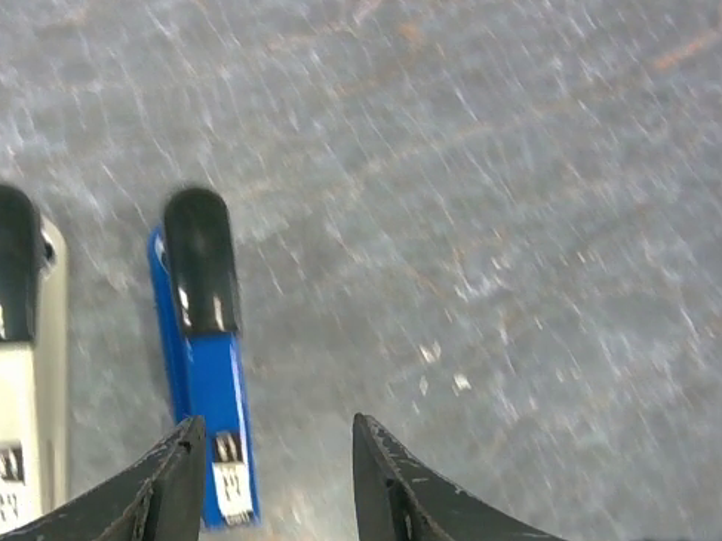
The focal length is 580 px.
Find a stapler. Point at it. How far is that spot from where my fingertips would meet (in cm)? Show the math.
Where the fingertips would meet: pixel (278, 434), depth ≈ 14.9 cm
Stapler: pixel (193, 270), depth ≈ 23.2 cm
Forward = object depth - fingertip depth = 23.2 - 14.9 = 8.3 cm
Right of the fingertips ≈ -3.5 cm
Down from the fingertips ≈ -5.4 cm
Total distance = √(forward² + right² + down²) = √(8.3² + (-3.5)² + (-5.4)²) = 10.5 cm
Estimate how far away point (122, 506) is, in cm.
9.0
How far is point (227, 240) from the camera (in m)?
0.236
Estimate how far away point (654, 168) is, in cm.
38.0
